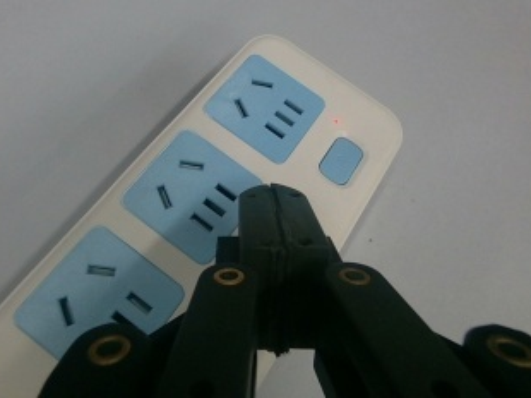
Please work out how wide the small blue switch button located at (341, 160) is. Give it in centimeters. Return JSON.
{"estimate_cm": 1.2}
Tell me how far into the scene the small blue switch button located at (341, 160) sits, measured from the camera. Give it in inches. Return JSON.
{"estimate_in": 5.2}
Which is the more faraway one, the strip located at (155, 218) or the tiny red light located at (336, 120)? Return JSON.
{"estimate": "tiny red light"}
